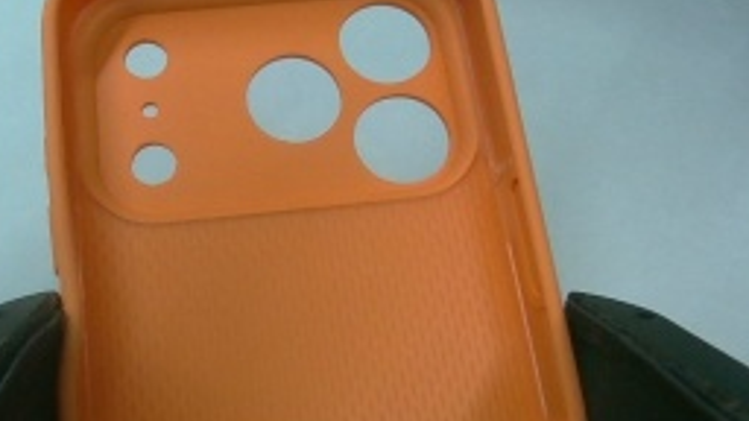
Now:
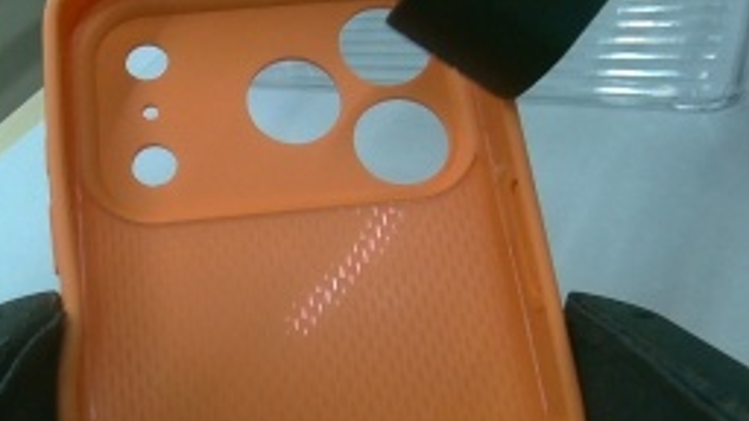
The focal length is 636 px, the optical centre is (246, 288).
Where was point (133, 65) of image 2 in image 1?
moved
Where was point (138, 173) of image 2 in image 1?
moved
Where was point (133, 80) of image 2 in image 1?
moved
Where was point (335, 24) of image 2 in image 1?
moved
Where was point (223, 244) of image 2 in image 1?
moved
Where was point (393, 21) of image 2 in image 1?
moved
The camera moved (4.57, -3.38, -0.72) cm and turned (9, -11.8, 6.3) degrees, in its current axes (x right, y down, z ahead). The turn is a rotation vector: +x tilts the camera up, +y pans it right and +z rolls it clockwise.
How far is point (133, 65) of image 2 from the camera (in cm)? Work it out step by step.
Same point in image 1: it moved, so can't triangulate
Estimated depth ≈ 10.0 cm
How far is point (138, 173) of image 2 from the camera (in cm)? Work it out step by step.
Same point in image 1: it moved, so can't triangulate
Estimated depth ≈ 9.7 cm
